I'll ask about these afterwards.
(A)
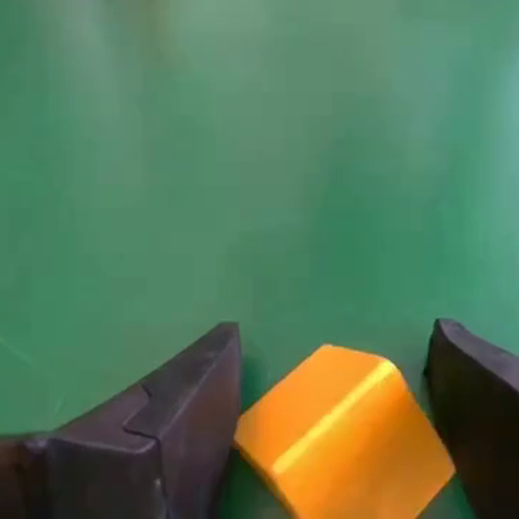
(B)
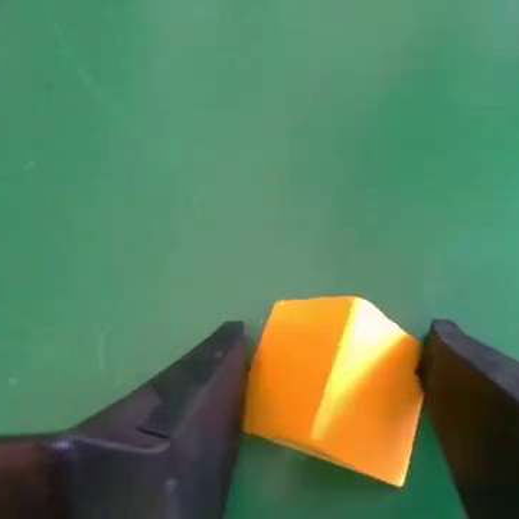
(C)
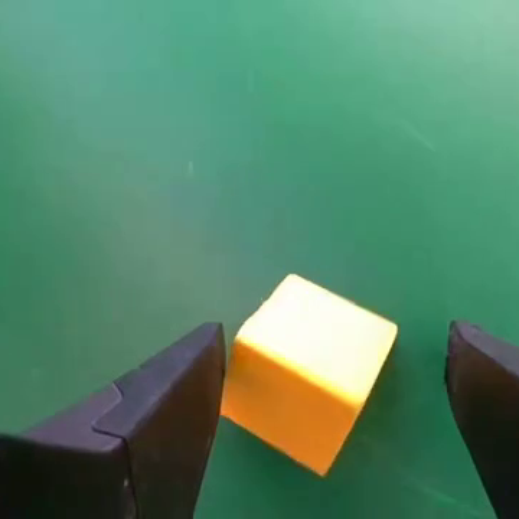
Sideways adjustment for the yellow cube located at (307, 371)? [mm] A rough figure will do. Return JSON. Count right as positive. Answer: {"right_mm": -8}
